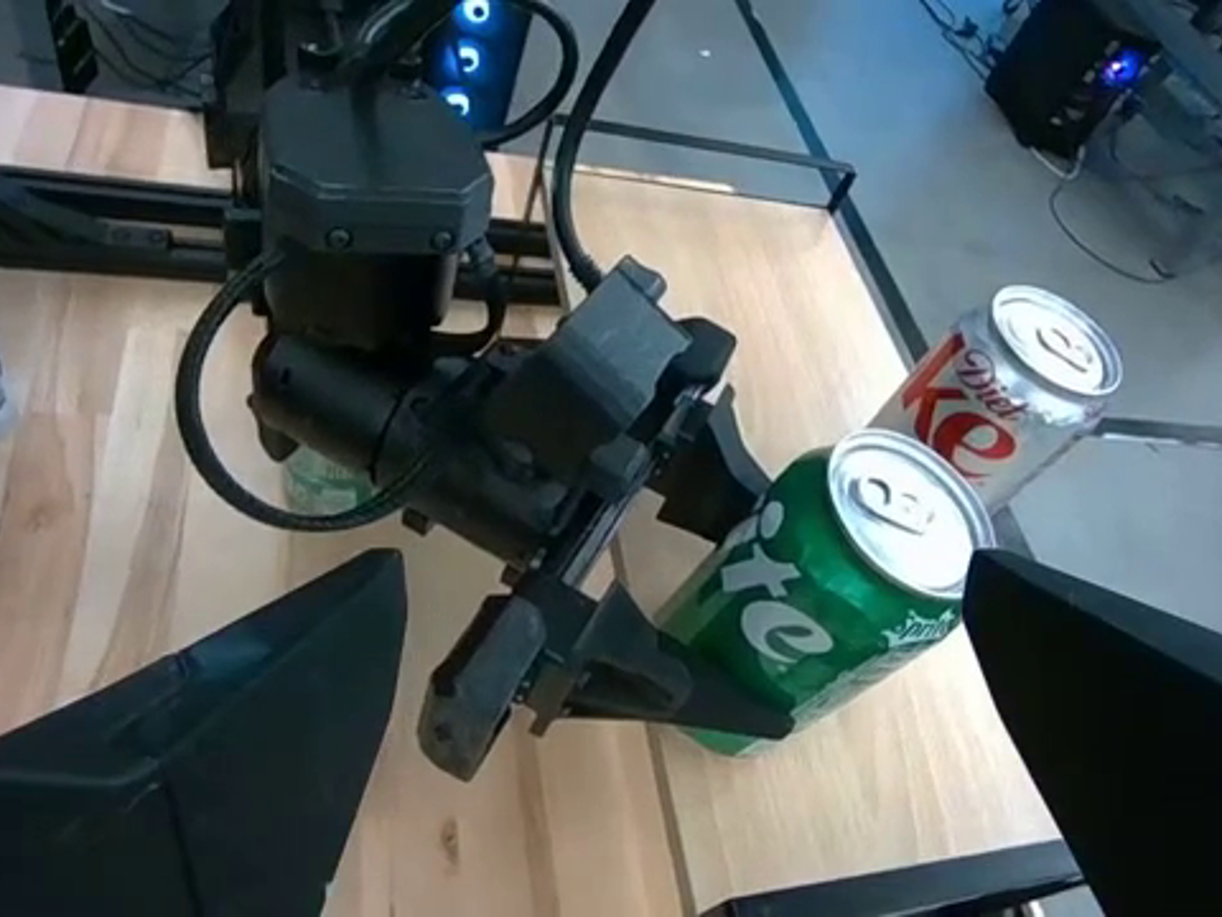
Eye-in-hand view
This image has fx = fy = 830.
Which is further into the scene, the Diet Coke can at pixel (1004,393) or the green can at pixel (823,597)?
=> the Diet Coke can
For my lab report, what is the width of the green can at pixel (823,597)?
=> 5.9 centimetres
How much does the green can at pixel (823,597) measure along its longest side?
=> 8.9 centimetres
